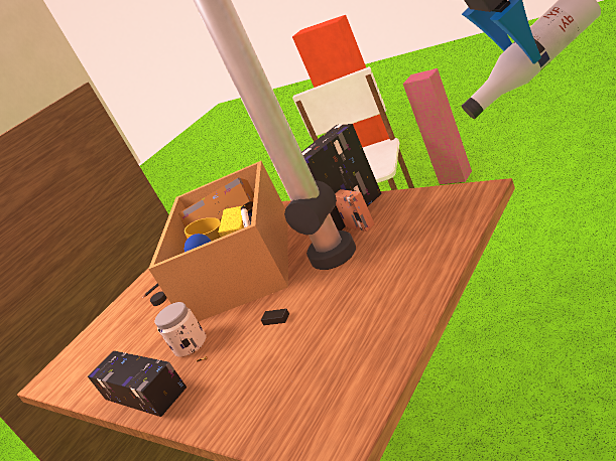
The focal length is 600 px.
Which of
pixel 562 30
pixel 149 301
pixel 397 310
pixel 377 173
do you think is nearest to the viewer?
pixel 562 30

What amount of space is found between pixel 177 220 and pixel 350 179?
1.516 ft

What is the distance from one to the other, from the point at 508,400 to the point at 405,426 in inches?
14.08

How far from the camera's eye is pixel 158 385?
3.703ft

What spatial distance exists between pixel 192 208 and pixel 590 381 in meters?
1.39

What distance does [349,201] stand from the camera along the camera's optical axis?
54.38 inches

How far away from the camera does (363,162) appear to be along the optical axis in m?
1.48

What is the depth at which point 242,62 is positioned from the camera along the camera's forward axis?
1.13m

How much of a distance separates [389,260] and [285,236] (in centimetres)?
35.2

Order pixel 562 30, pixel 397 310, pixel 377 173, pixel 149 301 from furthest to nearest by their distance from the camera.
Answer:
pixel 377 173
pixel 149 301
pixel 397 310
pixel 562 30

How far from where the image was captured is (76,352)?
4.905 ft

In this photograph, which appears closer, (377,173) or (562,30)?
(562,30)

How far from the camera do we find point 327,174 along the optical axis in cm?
141.3

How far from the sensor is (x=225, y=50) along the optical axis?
1.12 meters

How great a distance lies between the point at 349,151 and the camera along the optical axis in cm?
144.9

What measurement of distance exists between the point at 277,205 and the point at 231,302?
1.096ft

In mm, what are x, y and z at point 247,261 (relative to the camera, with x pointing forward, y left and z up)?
(1306, 132, -67)

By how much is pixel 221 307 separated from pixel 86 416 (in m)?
0.36

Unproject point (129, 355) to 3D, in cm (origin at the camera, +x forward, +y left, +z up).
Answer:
(122.9, 36.9, -25.9)

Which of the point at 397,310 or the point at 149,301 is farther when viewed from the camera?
the point at 149,301

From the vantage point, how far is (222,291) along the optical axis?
1340 millimetres

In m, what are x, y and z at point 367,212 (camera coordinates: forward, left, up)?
(1.399, -0.137, 0.041)
